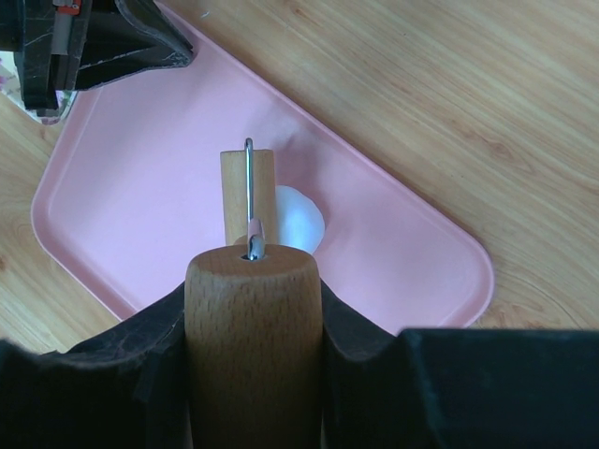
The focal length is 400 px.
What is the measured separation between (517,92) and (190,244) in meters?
0.23

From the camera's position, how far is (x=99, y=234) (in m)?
0.32

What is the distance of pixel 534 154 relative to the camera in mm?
229

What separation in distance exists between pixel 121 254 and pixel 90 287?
0.131ft

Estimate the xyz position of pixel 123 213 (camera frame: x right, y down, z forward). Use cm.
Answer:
(-14.1, -0.9, 31.1)

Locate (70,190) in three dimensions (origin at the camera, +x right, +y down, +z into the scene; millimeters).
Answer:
(-190, -28, 320)

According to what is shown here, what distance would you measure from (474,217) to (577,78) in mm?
88

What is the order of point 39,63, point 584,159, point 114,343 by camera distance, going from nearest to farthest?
point 114,343 < point 39,63 < point 584,159

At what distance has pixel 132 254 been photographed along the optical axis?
12.47 inches

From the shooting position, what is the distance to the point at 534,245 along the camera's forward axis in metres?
0.24

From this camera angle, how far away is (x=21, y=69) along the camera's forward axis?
0.17m

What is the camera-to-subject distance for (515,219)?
239mm

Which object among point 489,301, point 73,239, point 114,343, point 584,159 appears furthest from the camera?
point 73,239

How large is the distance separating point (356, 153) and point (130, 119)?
0.17 meters

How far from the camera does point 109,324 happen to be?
34.2 centimetres

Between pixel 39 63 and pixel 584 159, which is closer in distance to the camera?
pixel 39 63

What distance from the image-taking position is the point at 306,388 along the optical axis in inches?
3.11

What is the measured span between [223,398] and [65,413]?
4.2cm

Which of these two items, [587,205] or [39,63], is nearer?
[39,63]

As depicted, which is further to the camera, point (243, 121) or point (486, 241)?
point (243, 121)

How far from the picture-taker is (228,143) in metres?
0.27

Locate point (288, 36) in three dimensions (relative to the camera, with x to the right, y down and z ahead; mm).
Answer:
(-7, -118, 251)

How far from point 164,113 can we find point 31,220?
6.07 inches
